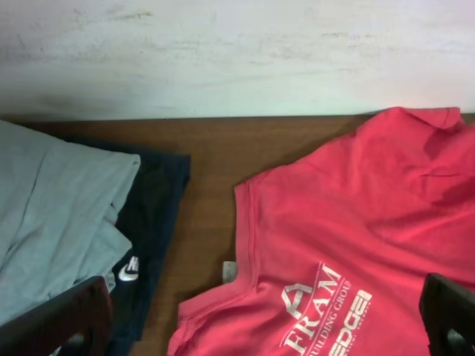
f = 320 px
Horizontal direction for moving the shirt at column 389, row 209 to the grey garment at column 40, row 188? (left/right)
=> left
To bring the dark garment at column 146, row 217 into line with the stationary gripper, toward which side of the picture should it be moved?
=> right
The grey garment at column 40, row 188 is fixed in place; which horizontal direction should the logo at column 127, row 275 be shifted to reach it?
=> left
